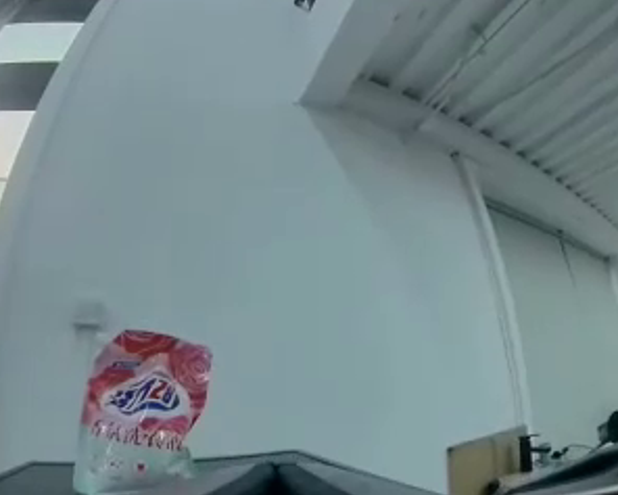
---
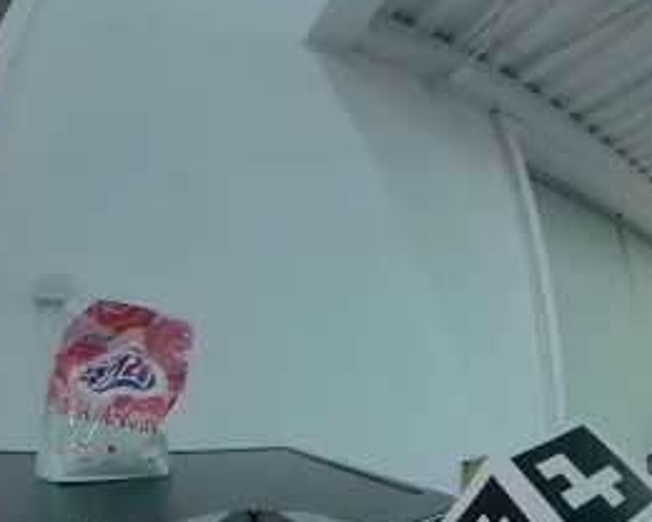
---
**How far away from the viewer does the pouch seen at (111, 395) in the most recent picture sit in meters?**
About 0.42 m

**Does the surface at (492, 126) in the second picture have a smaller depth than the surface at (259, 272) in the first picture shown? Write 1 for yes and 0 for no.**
0

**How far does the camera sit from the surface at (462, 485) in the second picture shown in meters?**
About 1.28 m

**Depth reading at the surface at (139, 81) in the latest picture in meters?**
About 1.20 m

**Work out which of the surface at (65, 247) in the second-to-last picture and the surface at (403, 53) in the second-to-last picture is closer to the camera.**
The surface at (65, 247) in the second-to-last picture

